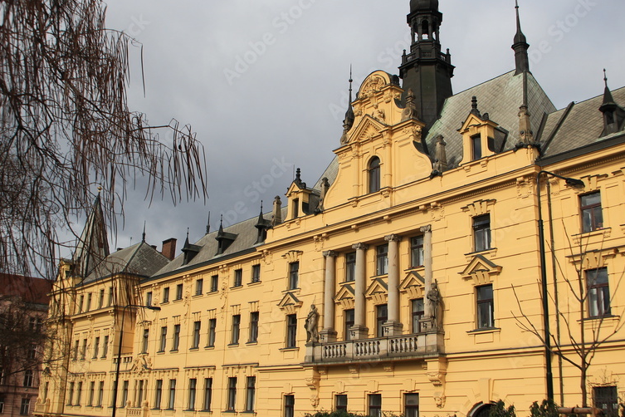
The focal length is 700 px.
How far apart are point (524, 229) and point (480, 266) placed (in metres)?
2.39

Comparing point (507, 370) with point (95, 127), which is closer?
point (95, 127)

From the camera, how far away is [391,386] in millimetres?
29933

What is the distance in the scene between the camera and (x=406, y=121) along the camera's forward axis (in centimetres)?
3311

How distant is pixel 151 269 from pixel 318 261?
94.4 feet

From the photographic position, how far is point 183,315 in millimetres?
47555

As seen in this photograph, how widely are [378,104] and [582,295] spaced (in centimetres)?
1710

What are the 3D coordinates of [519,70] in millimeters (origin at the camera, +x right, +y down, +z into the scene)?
(10348, -6919, 34782)

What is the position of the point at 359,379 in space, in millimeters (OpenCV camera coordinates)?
(2131, 7675, 31447)

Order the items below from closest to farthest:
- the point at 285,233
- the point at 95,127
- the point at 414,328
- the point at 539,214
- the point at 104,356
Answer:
the point at 95,127
the point at 539,214
the point at 414,328
the point at 285,233
the point at 104,356

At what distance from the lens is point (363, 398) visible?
3101cm

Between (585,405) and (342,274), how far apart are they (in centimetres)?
2096

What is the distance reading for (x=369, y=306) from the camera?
32.9 m

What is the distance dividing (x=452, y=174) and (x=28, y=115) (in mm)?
26139

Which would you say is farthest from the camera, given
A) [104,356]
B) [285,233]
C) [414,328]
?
[104,356]

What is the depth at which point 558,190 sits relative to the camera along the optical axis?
26.4m

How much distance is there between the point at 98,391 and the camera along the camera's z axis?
56387 mm

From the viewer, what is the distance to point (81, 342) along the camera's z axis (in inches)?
2355

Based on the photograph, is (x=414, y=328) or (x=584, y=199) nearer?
(x=584, y=199)

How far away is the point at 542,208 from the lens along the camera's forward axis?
26.7 meters

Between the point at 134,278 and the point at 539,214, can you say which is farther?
the point at 539,214

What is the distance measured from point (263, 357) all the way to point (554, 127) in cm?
1933

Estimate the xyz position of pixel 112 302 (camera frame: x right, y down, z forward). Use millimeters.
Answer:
(-1852, 872, 6491)
